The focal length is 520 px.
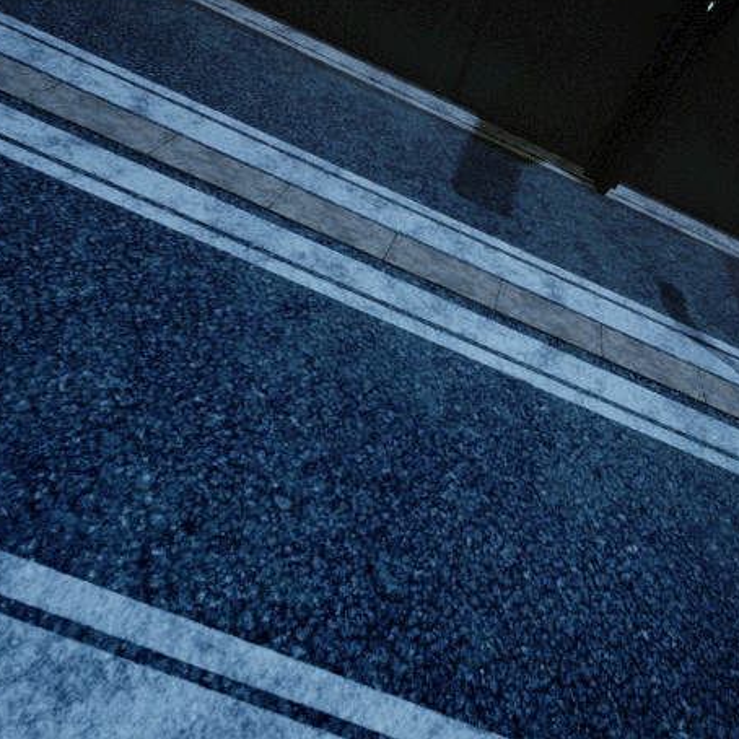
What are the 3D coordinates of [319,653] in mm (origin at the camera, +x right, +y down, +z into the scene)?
(-257, 1549, 2851)

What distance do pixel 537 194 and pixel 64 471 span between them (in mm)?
6764

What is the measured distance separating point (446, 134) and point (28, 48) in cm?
516

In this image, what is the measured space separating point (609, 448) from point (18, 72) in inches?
269

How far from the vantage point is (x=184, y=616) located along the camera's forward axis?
2.82m

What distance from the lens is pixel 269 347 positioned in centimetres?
418

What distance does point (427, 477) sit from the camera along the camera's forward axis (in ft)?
12.3

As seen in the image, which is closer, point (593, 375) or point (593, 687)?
point (593, 687)

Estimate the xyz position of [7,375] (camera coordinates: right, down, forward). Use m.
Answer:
(-2.22, 0.04, 3.48)

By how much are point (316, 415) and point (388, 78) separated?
6.99m

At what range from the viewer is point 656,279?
22.3 feet

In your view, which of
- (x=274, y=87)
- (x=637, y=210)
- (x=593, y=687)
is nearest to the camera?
(x=593, y=687)

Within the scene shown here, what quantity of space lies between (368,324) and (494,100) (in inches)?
238

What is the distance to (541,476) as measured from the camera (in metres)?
4.04

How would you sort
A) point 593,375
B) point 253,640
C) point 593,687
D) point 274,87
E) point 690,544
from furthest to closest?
point 274,87 → point 593,375 → point 690,544 → point 593,687 → point 253,640

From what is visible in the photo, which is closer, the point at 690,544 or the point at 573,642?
the point at 573,642

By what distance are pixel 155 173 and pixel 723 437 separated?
20.4 ft

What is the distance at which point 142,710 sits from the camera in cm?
253

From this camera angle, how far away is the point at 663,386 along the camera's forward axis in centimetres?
528

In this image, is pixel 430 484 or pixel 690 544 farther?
pixel 690 544

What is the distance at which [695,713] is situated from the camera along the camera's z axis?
3.11 m

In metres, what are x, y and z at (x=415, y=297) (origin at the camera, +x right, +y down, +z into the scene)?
(0.48, -0.70, 5.10)

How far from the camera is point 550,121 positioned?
8.51m
